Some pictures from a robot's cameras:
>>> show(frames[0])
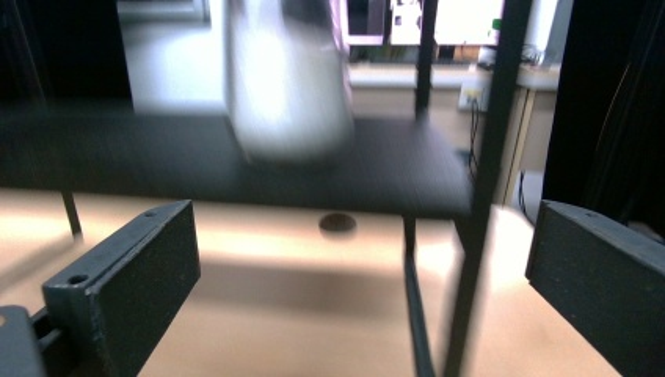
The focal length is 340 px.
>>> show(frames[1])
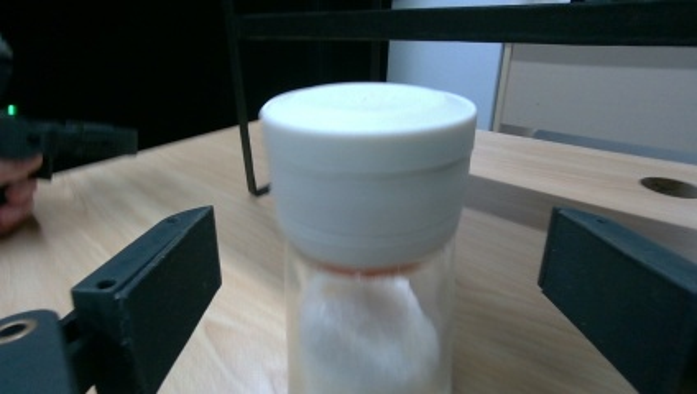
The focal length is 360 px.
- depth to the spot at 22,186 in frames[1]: 0.3 meters.
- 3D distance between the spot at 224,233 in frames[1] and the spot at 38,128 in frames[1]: 0.2 meters.
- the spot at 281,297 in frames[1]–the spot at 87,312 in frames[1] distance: 0.2 meters.
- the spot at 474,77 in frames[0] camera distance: 1.2 meters.
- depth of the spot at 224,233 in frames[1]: 0.3 meters.
